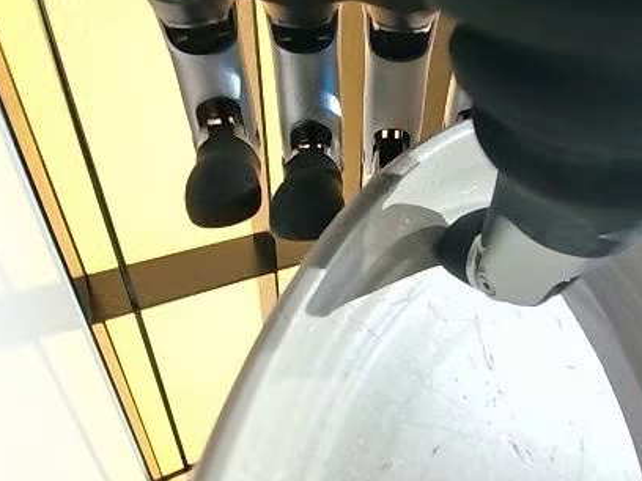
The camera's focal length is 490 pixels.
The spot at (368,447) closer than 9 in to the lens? Yes.
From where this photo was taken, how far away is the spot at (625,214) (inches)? 2.6 in.
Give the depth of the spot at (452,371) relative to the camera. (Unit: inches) 5.1 in.
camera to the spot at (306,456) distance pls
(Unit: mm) 98 mm.
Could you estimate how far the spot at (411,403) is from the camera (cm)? 12.1 cm.
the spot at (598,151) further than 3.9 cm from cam Yes.
